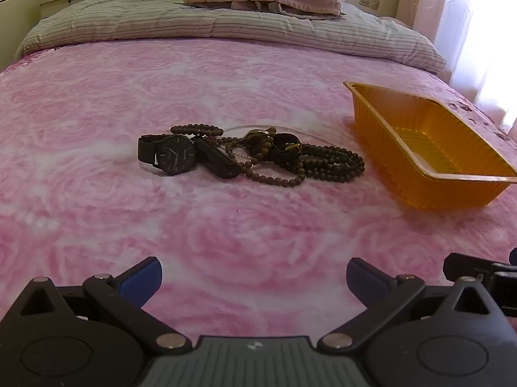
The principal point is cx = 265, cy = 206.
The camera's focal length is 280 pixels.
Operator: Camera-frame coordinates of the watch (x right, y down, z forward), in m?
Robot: [-0.083, -0.038, 0.275]
